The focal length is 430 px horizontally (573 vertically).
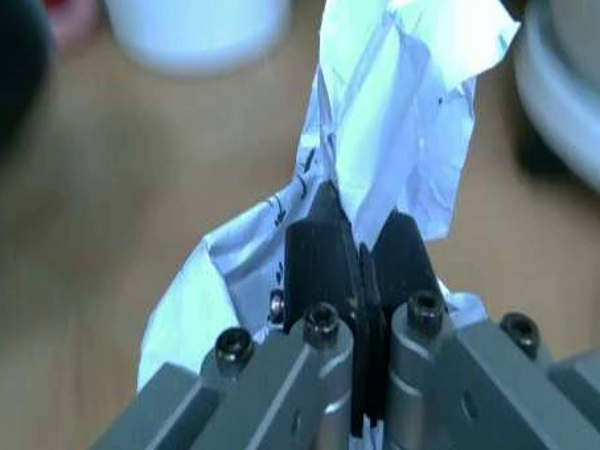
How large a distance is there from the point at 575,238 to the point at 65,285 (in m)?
0.558

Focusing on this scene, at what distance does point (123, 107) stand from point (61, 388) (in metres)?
0.340

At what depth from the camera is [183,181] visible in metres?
0.541

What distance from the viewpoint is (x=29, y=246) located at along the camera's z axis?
0.491m

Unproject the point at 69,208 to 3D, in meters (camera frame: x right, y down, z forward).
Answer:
(-0.284, -0.016, 0.524)

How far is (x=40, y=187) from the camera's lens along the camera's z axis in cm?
54.5

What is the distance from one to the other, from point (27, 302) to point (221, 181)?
23.2 cm

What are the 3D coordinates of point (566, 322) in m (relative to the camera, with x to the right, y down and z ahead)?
(0.258, 0.070, 0.420)

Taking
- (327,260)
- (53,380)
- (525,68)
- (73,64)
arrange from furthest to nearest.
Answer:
1. (73,64)
2. (525,68)
3. (53,380)
4. (327,260)

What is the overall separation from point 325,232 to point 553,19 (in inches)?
20.21

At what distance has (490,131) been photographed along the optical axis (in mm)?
579

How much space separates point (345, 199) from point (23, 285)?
46.6cm

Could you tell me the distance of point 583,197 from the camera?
1.663 feet

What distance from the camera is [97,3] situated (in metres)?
0.821

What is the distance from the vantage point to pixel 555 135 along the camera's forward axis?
0.486m

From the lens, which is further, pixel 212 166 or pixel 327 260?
pixel 212 166

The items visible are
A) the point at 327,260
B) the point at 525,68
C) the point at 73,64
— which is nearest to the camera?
the point at 327,260

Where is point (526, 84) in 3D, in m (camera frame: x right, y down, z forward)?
(0.273, -0.128, 0.513)

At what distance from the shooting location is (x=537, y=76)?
0.498 m

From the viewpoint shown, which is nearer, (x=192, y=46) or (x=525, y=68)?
(x=525, y=68)

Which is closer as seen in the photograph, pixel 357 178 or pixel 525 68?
pixel 357 178

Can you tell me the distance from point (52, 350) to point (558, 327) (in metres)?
0.490

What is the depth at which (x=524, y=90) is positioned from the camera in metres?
0.520
